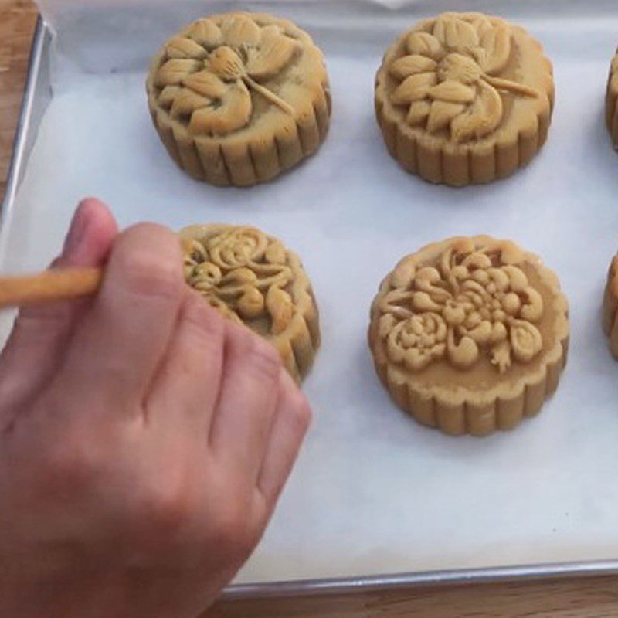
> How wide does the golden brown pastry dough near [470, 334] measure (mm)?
The breadth of the golden brown pastry dough near [470, 334] is about 62 millimetres.
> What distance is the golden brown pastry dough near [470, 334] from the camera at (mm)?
The golden brown pastry dough near [470, 334] sits 570 millimetres from the camera.
